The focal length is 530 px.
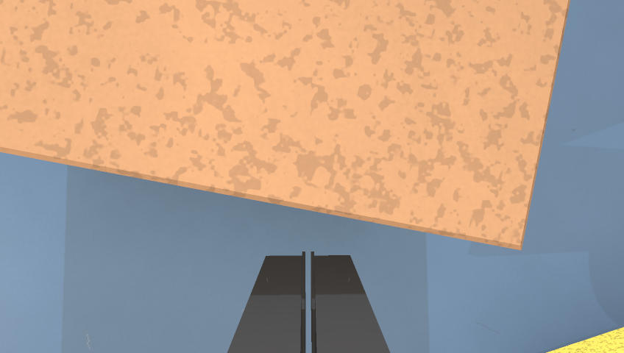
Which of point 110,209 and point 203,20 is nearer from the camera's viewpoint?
point 203,20

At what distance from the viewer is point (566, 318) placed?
0.184 m

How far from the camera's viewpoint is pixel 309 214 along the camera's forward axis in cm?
17.4

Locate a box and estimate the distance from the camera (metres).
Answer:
(296,101), 0.080 metres

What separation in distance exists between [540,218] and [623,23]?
0.242 feet

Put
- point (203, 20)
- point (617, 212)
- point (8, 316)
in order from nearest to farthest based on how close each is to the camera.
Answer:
point (203, 20) < point (8, 316) < point (617, 212)

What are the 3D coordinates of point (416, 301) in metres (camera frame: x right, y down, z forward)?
(0.035, 0.042, 0.178)

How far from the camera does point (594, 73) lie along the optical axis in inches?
7.22

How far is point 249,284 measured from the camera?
0.172 metres

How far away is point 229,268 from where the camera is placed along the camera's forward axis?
0.171m

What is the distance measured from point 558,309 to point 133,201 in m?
0.148

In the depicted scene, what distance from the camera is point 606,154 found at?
185 millimetres

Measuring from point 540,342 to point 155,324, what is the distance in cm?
13.0

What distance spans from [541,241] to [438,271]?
0.125 feet

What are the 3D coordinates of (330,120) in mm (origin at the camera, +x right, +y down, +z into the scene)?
(3, -8, 81)

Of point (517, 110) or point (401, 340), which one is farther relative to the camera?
point (401, 340)

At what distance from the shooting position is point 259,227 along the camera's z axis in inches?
6.78

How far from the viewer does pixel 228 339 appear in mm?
172
